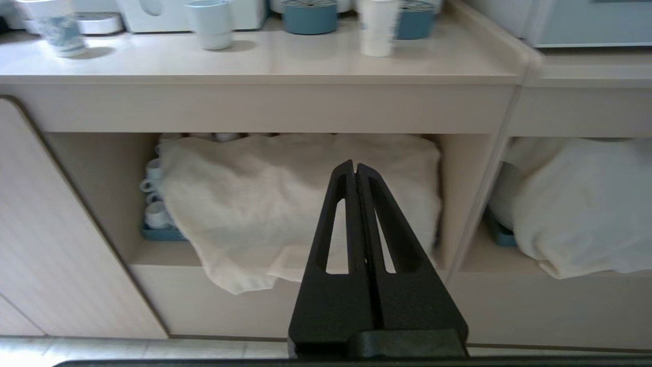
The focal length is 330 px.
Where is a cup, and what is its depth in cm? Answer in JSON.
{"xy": [207, 28], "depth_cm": 57.8}
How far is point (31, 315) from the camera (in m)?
0.987
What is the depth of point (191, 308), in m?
0.948
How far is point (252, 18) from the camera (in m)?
0.694
